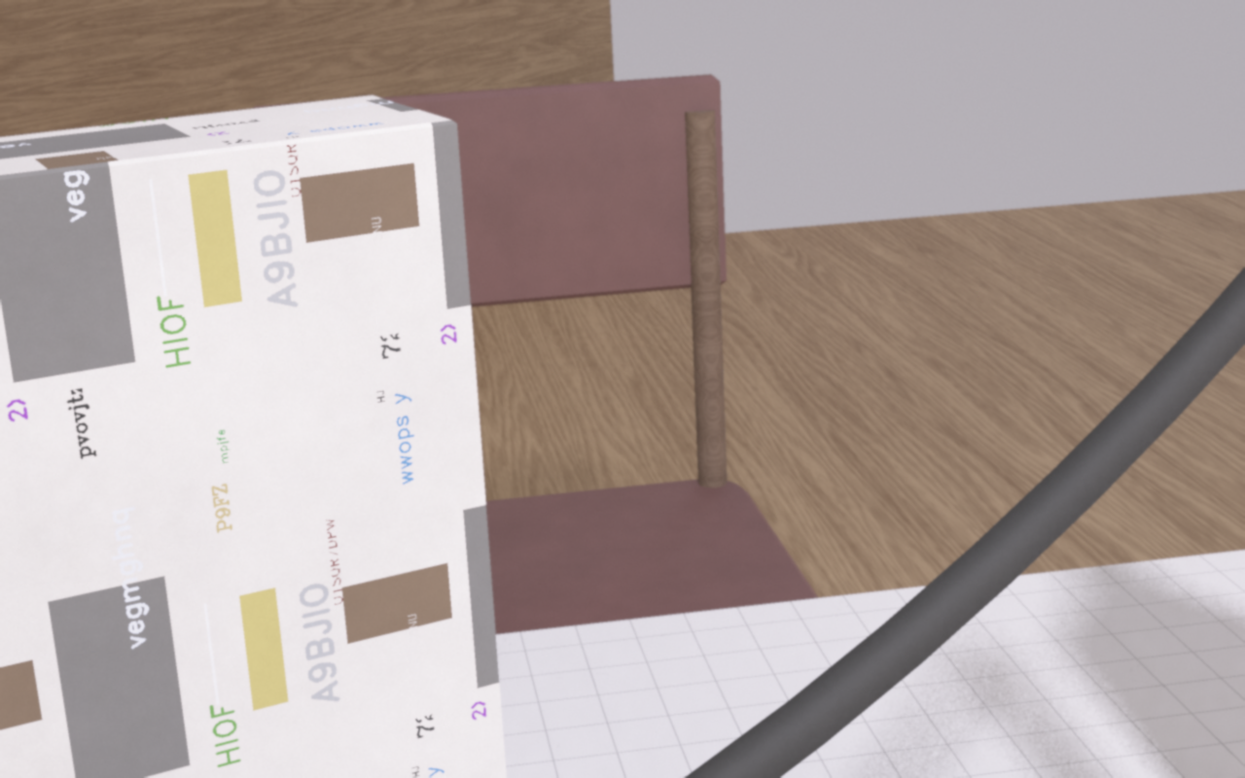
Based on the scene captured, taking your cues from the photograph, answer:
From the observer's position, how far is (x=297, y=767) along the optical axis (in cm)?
41.9

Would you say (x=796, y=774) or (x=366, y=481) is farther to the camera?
(x=796, y=774)

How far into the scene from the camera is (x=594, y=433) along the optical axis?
10.899 feet

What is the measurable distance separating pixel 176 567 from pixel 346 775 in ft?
0.23

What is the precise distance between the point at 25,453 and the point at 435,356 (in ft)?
0.30

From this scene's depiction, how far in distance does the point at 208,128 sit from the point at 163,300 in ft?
0.16

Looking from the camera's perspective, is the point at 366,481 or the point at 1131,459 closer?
the point at 1131,459

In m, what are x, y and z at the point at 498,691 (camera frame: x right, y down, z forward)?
(-0.030, 0.074, 0.439)

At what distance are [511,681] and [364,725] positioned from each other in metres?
0.35

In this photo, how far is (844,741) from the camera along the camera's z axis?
27.83 inches

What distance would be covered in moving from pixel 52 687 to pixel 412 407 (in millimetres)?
99

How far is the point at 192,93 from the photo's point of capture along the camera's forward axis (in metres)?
4.42

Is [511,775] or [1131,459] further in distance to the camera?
[511,775]

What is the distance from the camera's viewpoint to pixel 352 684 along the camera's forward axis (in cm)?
42.0

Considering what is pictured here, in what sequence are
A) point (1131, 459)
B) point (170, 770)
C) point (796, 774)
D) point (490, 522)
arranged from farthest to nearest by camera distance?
point (490, 522) → point (796, 774) → point (170, 770) → point (1131, 459)

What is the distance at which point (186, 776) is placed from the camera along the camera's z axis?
1.333 ft

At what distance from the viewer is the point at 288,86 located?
4676 mm

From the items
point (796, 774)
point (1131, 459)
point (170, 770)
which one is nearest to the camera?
point (1131, 459)

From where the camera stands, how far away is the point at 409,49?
198.11 inches

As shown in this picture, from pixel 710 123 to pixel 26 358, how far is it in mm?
1284

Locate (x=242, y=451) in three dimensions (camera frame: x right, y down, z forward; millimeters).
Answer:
(-84, 14, 393)

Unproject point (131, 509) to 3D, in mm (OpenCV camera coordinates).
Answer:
(-106, 26, 385)

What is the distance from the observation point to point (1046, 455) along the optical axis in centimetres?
309.0
